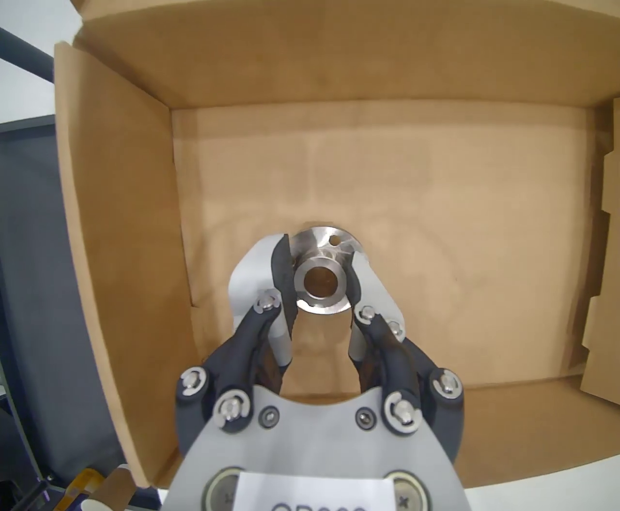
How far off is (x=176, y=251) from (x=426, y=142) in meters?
0.172

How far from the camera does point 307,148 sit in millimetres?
148

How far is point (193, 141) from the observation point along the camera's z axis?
5.86 inches

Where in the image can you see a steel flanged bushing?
(321, 282)

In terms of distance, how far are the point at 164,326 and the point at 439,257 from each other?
0.179m

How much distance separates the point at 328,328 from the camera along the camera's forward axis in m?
0.170

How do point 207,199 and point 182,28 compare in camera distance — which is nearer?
point 182,28

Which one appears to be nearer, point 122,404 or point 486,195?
point 122,404

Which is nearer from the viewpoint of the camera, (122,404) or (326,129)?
(122,404)

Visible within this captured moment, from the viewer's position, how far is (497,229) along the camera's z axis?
154mm

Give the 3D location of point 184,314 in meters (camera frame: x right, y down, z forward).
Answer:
(-0.078, 0.037, 0.147)

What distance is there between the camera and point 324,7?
8.2 cm

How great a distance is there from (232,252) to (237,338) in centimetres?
9.0

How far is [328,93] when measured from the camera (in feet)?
0.437

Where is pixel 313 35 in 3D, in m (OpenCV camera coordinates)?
(0.003, -0.095, 0.094)

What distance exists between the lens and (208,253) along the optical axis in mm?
162

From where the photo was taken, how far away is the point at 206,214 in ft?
0.515

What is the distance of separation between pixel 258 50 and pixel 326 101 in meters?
0.053
